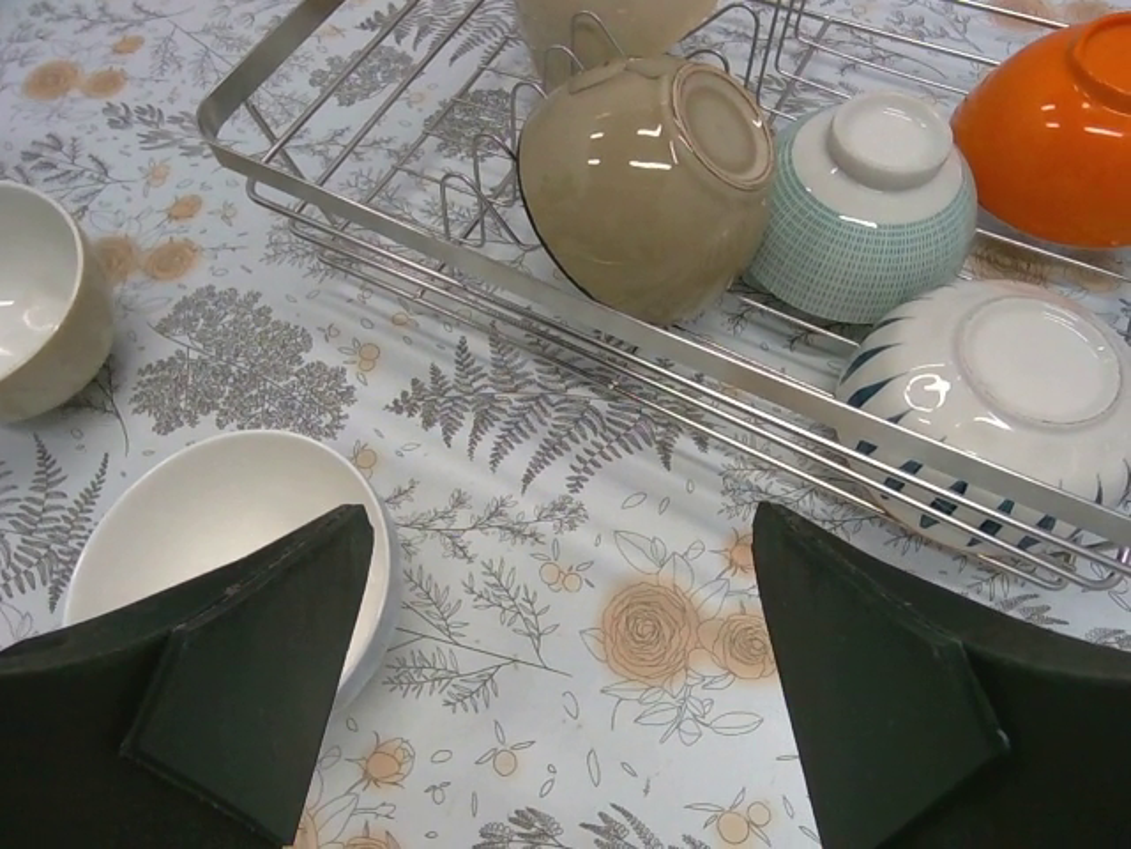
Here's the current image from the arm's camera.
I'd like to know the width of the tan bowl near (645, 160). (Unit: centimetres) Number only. 9.9
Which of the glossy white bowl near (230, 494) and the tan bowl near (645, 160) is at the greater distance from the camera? glossy white bowl
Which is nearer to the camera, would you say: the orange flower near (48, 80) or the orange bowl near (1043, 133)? orange bowl
